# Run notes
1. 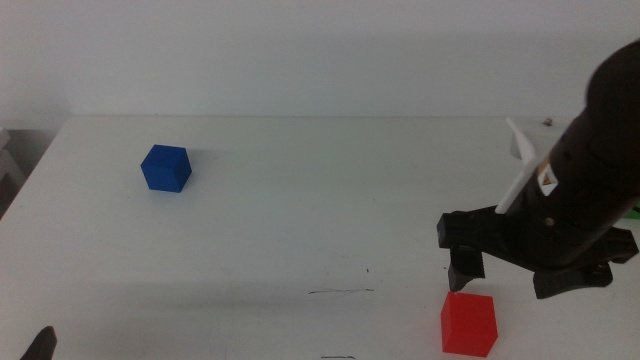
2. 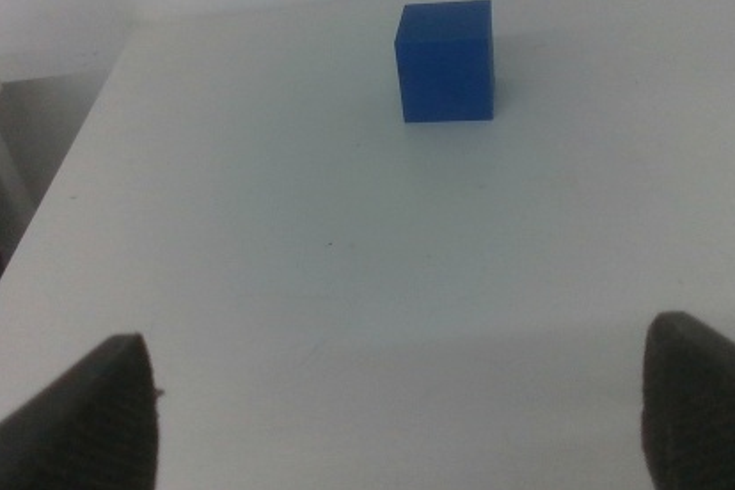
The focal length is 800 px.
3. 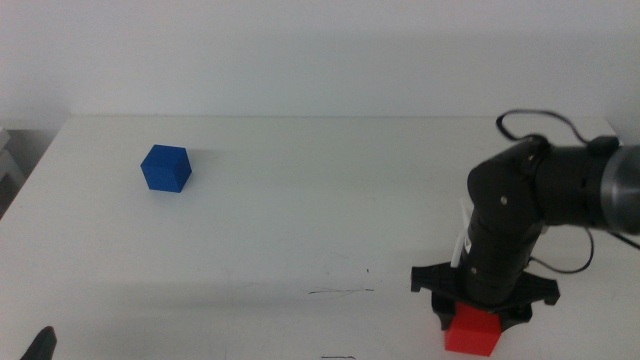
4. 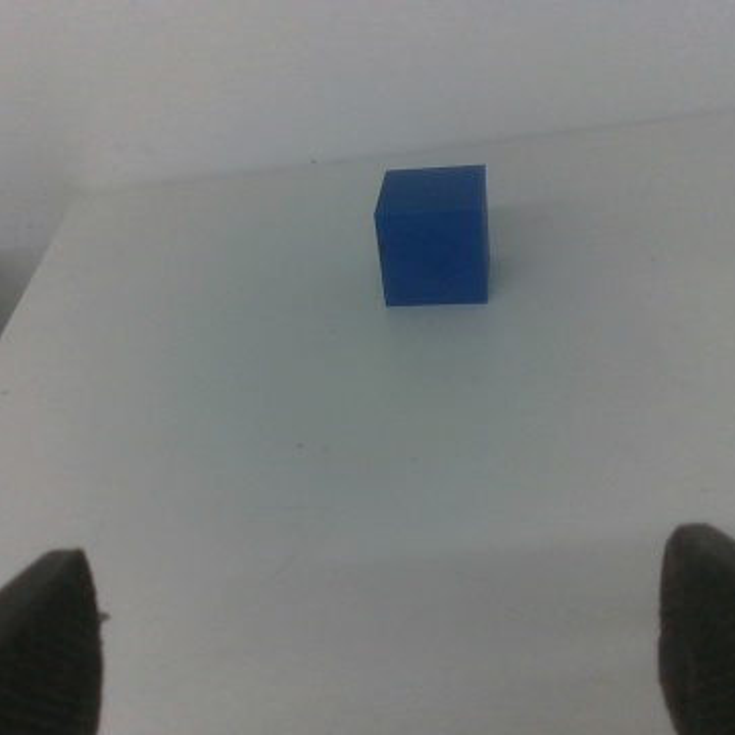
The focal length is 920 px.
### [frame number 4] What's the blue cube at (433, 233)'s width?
around 0.049 metres

